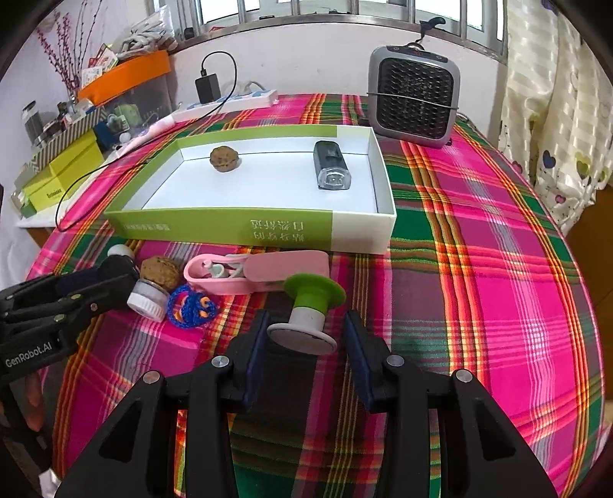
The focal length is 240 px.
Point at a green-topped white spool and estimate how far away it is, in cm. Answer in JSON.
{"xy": [316, 294], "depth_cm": 11.1}
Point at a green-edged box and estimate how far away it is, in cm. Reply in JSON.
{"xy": [271, 177], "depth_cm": 22.1}
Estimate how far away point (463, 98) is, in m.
0.405
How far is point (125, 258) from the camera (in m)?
0.128
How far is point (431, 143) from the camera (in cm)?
25.0
